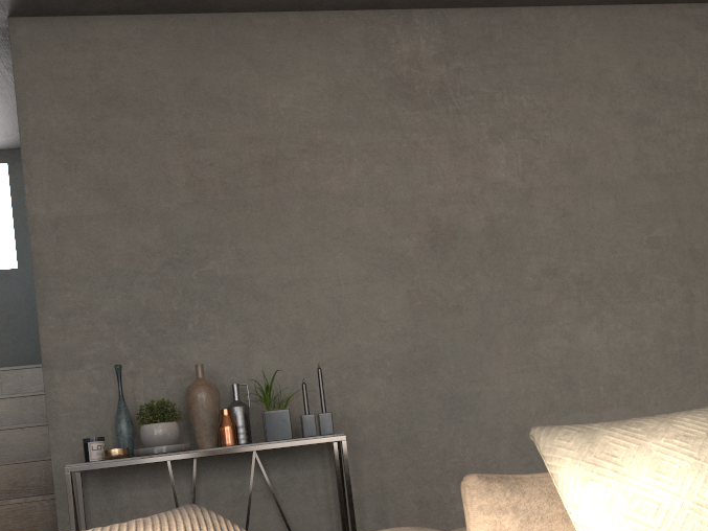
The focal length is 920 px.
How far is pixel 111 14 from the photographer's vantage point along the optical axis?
4268 mm

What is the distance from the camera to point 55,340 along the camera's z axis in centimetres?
394

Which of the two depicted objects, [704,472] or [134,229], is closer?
[704,472]

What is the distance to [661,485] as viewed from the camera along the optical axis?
1491mm

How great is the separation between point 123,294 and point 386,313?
3.76 feet

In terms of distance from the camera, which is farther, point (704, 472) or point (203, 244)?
point (203, 244)

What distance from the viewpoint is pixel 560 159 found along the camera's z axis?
4.47m

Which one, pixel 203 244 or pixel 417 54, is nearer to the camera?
pixel 203 244

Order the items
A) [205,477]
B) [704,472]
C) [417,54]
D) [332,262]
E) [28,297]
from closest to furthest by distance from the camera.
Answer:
[704,472] < [205,477] < [332,262] < [417,54] < [28,297]

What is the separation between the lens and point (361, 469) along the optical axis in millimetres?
4025

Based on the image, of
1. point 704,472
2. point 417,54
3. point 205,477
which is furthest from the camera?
point 417,54

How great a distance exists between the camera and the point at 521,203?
4.40 meters

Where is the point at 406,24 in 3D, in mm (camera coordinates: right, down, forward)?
(247, -1109, 4487)

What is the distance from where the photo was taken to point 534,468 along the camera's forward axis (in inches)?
163

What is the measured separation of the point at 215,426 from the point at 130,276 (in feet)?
2.52

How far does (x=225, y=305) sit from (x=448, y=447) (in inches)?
46.4

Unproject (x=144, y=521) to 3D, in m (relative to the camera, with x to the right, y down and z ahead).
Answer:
(-0.34, 0.41, 1.48)

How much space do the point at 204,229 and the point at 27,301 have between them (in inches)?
77.5

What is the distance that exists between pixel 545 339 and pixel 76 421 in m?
2.12

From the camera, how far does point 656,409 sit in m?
4.29

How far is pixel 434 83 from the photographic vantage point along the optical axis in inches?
175

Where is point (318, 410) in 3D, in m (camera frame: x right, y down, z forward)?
(-0.16, 0.64, 4.05)

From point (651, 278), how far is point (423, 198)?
1.17 meters
